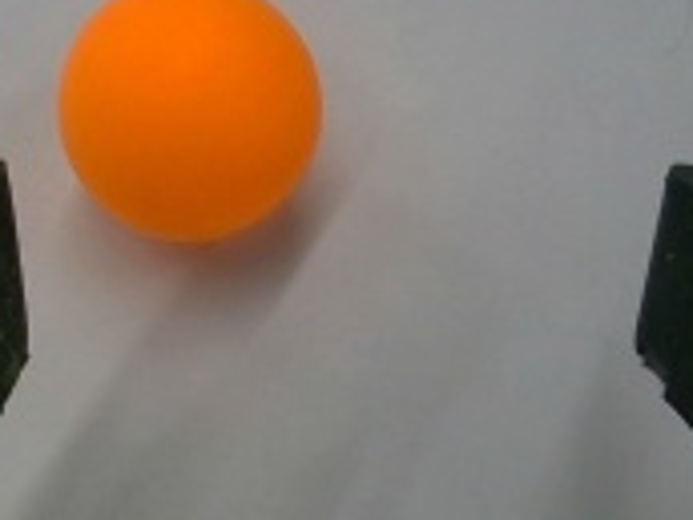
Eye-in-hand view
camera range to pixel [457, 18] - 18.0 centimetres
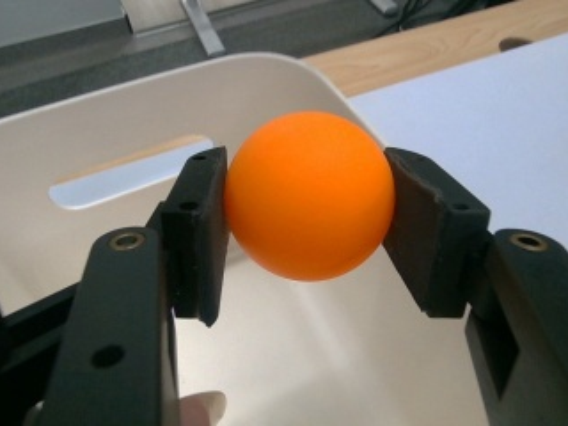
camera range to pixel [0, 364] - 6.1 centimetres
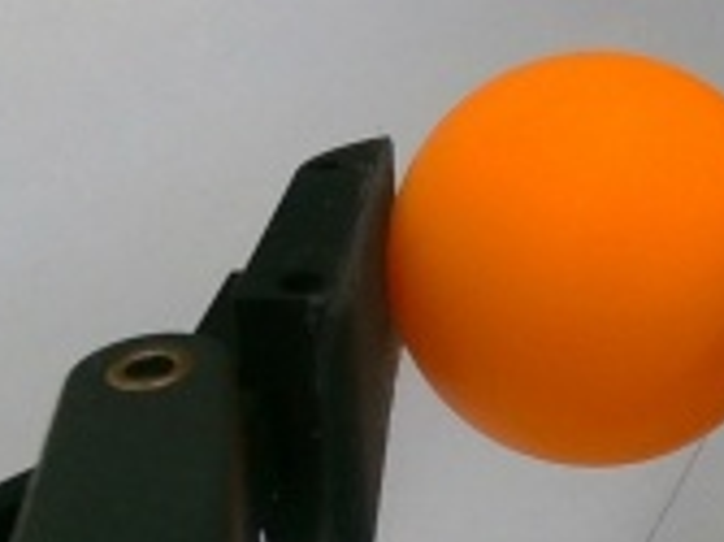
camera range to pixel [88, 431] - 7.2 centimetres
